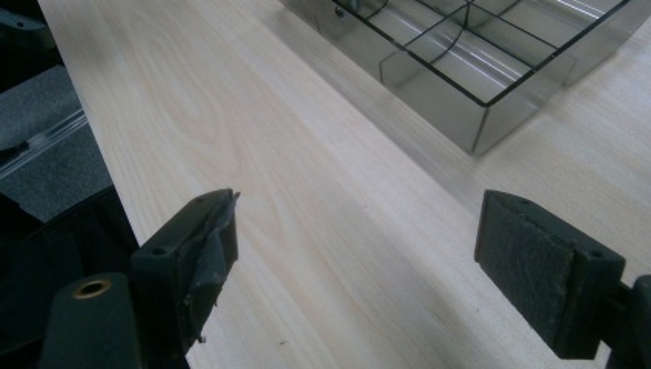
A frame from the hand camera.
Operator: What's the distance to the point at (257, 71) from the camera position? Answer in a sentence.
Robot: Looking through the camera, the point at (257, 71) is about 217 millimeters away.
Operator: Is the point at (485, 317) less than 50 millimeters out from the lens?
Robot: nope
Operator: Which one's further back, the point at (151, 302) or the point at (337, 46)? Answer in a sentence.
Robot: Between the point at (151, 302) and the point at (337, 46), the greater distance from the camera belongs to the point at (337, 46).
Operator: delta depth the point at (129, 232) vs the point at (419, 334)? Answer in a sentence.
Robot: The point at (129, 232) is farther from the camera than the point at (419, 334) by 162 millimeters.
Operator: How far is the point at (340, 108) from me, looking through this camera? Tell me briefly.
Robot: The point at (340, 108) sits 190 millimeters from the camera.
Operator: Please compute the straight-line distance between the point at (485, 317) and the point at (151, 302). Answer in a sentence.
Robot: The distance from the point at (485, 317) to the point at (151, 302) is 121 millimeters.
